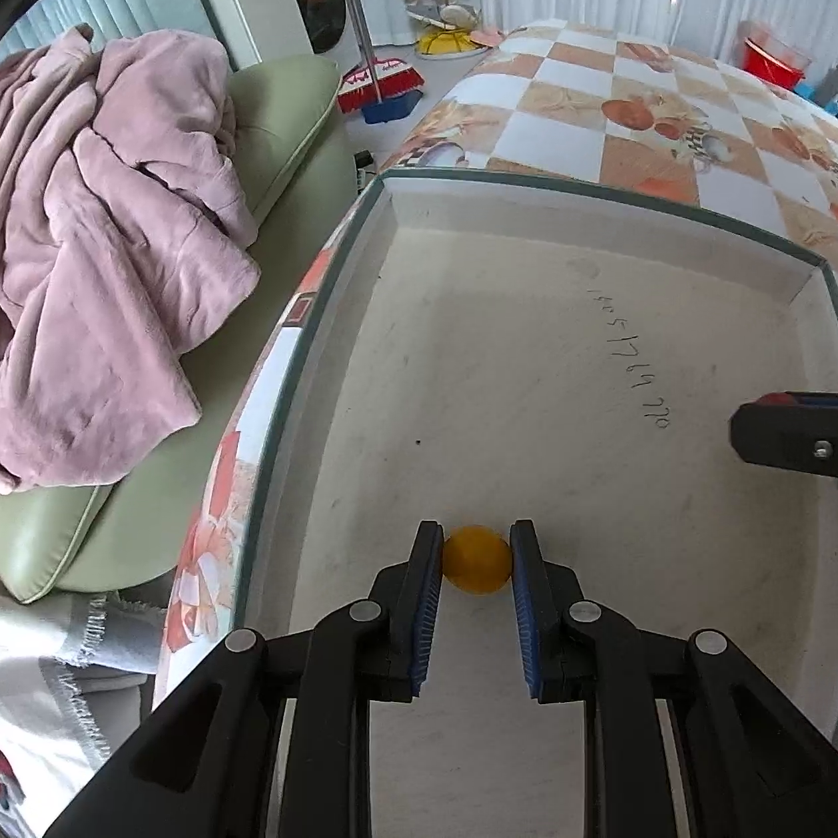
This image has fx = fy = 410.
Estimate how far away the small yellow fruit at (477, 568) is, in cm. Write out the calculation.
Physical size ≈ 2.1 cm
Edge pixels: (477, 525), (477, 595)
Apparent size = 595 - 525 = 70 px
Depth = focal length × physical size / apparent size = 410 × 2.1 / 70 = 12.3 cm
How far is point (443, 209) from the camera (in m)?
0.168
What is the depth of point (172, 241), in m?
0.292
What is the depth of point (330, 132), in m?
0.552
